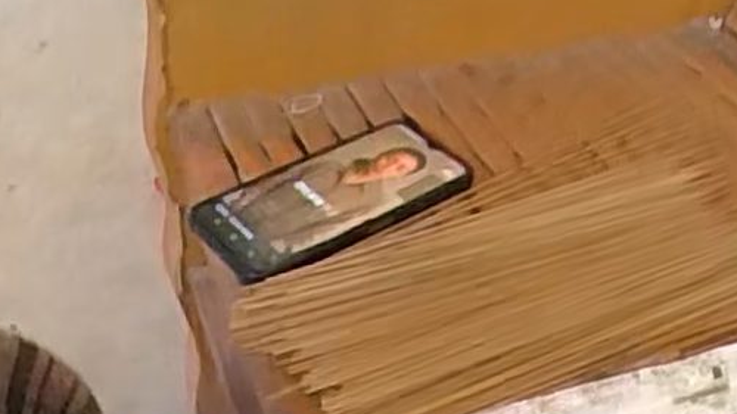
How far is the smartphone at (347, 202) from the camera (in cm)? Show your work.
Edges: (212, 252), (451, 153)
Physical size across the view ≈ 15.4 cm
Size in the image = √((451 − 212)² + (252 − 153)²) = 259 px
Focal length ≈ 1050 px
Depth = focal length × physical size / size in the image = 1050 × 15.4 / 259 = 62.4 cm
